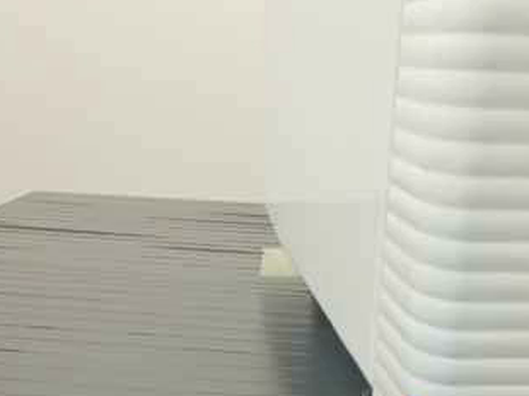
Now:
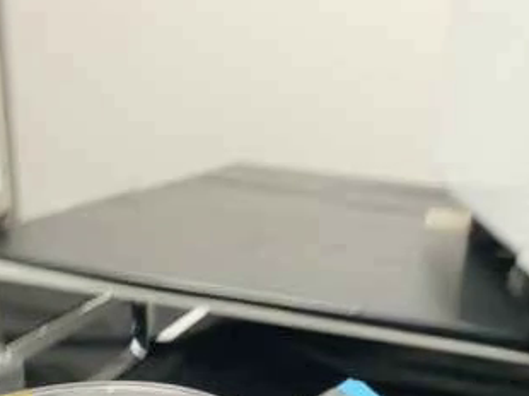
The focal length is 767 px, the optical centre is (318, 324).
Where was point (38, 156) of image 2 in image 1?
out of view
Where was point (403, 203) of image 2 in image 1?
[230, 240]
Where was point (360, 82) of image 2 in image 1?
[173, 89]
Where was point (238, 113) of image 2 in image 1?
[31, 131]
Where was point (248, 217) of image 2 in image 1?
[24, 289]
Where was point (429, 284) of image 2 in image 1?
[258, 388]
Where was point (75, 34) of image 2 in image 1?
out of view
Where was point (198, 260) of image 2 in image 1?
out of view
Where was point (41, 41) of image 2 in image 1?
out of view
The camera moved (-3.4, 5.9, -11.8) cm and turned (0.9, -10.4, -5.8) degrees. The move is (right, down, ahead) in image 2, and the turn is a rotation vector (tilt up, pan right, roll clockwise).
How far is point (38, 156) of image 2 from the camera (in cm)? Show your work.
Same point in image 1: out of view, so can't triangulate
Estimated depth ≈ 124.9 cm
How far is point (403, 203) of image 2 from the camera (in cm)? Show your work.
Same point in image 1: (230, 240)
Lens distortion: small
With the camera's turn undone = (230, 240) rotated by (-0.9, 10.4, 5.8) degrees = (378, 251)
Parallax in y = 251 − 203 = 48 px
Pixels from centre = 251 − 324 = -73 px
Depth = (focal length × move down − pixels from centre × move ahead) / parallax = (767 × 5.9 − (-73) × (-11.8)) / 48 = (4525.3 − 861.4) / 48 = 3663.9 / 48 = 76.3 cm
